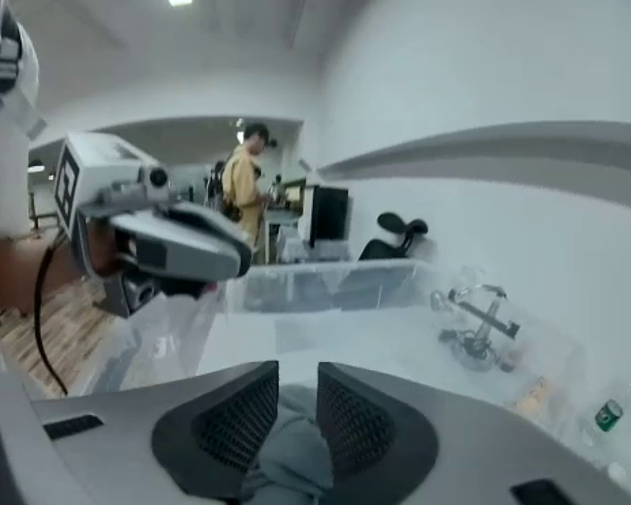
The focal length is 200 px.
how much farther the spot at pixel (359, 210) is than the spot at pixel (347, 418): 168.5 cm.
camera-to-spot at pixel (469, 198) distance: 76.3 cm.
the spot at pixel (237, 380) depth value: 7.5 cm.
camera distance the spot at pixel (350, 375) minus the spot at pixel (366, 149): -124.2 cm.
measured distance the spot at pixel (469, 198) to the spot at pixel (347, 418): 99.1 cm.
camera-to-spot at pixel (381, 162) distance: 142.2 cm.
